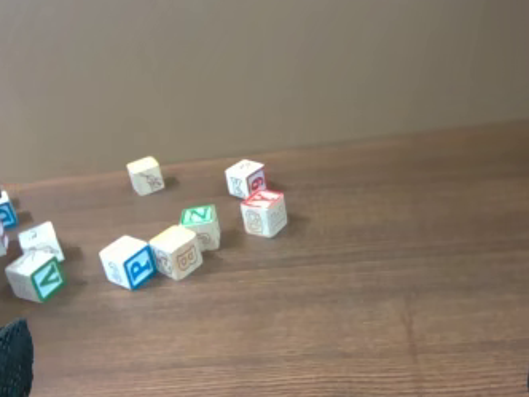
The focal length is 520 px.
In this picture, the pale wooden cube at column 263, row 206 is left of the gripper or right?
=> Left.
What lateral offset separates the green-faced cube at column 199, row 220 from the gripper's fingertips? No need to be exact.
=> 0.07 m to the left.
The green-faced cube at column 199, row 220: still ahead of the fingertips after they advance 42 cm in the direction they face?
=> No.
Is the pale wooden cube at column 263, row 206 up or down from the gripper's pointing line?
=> Down.
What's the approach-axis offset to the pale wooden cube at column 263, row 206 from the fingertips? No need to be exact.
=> 0.33 m.
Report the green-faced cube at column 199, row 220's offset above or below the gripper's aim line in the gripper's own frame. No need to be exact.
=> 0.16 m down.
